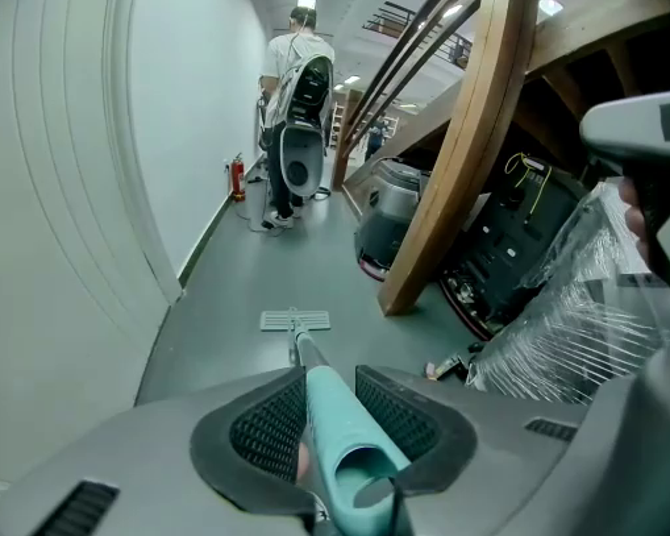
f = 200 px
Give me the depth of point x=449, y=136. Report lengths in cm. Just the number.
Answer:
72.3
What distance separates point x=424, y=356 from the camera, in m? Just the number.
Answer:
1.116
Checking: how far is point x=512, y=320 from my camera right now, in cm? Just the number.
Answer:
115.7
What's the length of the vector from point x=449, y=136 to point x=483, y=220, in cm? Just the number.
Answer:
81.8
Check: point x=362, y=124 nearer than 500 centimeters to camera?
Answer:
Yes.
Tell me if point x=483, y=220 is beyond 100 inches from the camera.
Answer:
No.
